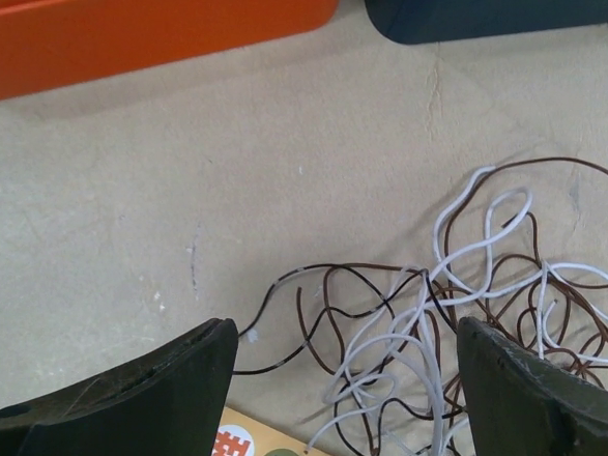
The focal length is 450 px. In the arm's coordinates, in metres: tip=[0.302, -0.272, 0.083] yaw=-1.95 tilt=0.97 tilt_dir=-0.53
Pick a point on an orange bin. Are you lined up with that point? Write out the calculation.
Orange bin: pixel (8, 49)
Where the gripper would land if it went straight down: (322, 321)
Gap right in the image: about -0.121 m
Gap up in the image: about 0.101 m
Image right, in the arm's axes = (cos(yaw), sin(yaw)) = (cos(-1.95), sin(-1.95)) = (-0.370, -0.929)
Image up, in the arm's axes = (-sin(yaw), cos(yaw)) = (0.929, -0.370)
Move = gap right * image right + gap up * image up = -0.121 * (-0.370, -0.929) + 0.101 * (0.929, -0.370) = (0.139, 0.075) m
Target = tip + move = (0.302, -0.272) + (0.139, 0.075) = (0.441, -0.197) m
Distance to move = sqrt(0.139^2 + 0.075^2) = 0.158 m
Lined up (within 0.02 m)? 0.158 >= 0.02, so no
